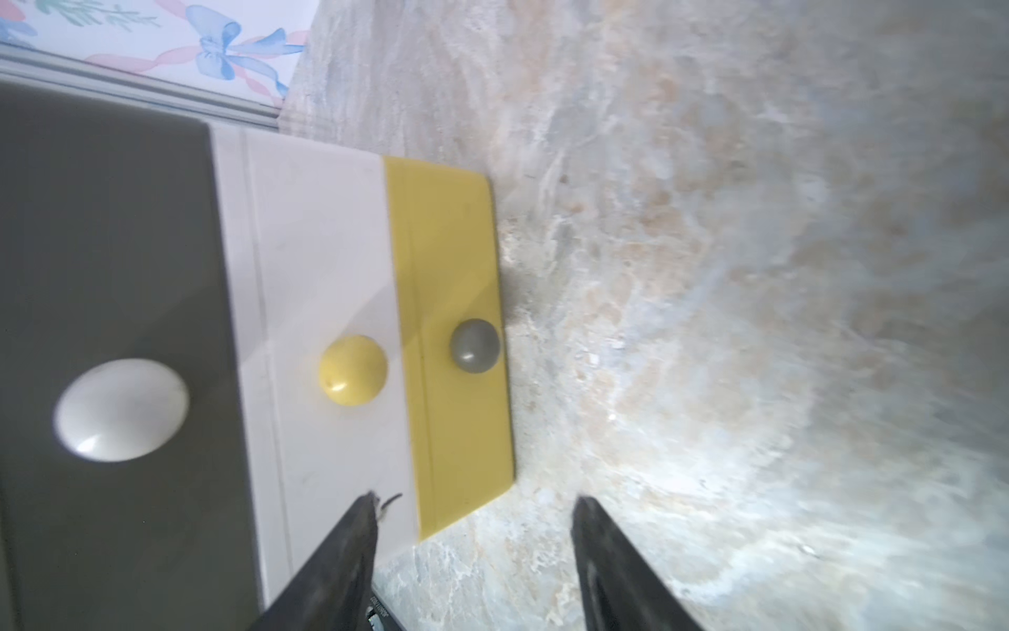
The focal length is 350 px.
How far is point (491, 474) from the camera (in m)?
0.216
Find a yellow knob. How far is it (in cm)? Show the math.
Location: (355, 364)
Opposite edges: (319, 370), (387, 370)
Apparent size = 387 - 319 = 68 px
Real size ~ 2.9 cm
Distance = focal length * real size / apparent size = 350 * 2.9 / 68 = 14.9 cm
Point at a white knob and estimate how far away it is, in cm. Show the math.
Location: (124, 406)
Opposite edges: (111, 361), (131, 458)
Apparent size = sqrt((131 - 111)**2 + (458 - 361)**2) = 99 px
Real size ~ 3.1 cm
Distance = focal length * real size / apparent size = 350 * 3.1 / 99 = 11.0 cm
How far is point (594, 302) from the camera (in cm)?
18.3
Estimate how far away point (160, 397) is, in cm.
12.0
